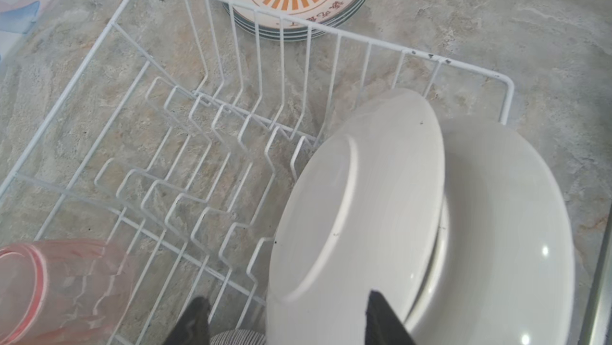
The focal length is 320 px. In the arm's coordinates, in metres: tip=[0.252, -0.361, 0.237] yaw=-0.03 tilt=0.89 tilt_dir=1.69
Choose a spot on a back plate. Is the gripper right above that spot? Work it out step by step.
Back plate: pixel (514, 232)
Where the gripper would land: (306, 299)
Error right in the image ≈ 0.095 m
Error up in the image ≈ 0.026 m
Image right, in the arm's axes = (cos(yaw), sin(yaw)) = (cos(-0.03), sin(-0.03)) = (1.000, -0.030)
Image up, in the arm's axes = (-sin(yaw), cos(yaw)) = (0.030, 1.000)
Move = error right × image right + error up × image up = 0.095 × (1.000, -0.030) + 0.026 × (0.030, 1.000) = (0.096, 0.023) m
New position = tip + move = (0.252, -0.361) + (0.096, 0.023) = (0.348, -0.338) m
Distance to move = √(0.096² + 0.023²) = 0.099 m
Lined up (within 0.02 m)? 0.099 ≥ 0.02, so no
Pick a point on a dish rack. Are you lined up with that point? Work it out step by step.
Dish rack: pixel (205, 181)
Where the gripper would land: (306, 299)
Error right in the image ≈ -0.119 m
Error up in the image ≈ 0.101 m
Image right, in the arm's axes = (cos(yaw), sin(yaw)) = (cos(-0.03), sin(-0.03)) = (1.000, -0.030)
Image up, in the arm's axes = (-sin(yaw), cos(yaw)) = (0.030, 1.000)
Move = error right × image right + error up × image up = -0.119 × (1.000, -0.030) + 0.101 × (0.030, 1.000) = (-0.116, 0.105) m
New position = tip + move = (0.252, -0.361) + (-0.116, 0.105) = (0.136, -0.256) m
Distance to move = √((-0.116)² + 0.105²) = 0.156 m
Lined up (within 0.02 m)? 0.156 ≥ 0.02, so no
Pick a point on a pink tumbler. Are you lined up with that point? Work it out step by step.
Pink tumbler: pixel (46, 293)
Where the gripper would land: (306, 299)
Error right in the image ≈ -0.185 m
Error up in the image ≈ 0.002 m
Image right, in the arm's axes = (cos(yaw), sin(yaw)) = (cos(-0.03), sin(-0.03)) = (1.000, -0.030)
Image up, in the arm's axes = (-sin(yaw), cos(yaw)) = (0.030, 1.000)
Move = error right × image right + error up × image up = -0.185 × (1.000, -0.030) + 0.002 × (0.030, 1.000) = (-0.185, 0.008) m
New position = tip + move = (0.252, -0.361) + (-0.185, 0.008) = (0.067, -0.353) m
Distance to move = √((-0.185)² + 0.008²) = 0.185 m
Lined up (within 0.02 m)? 0.185 ≥ 0.02, so no
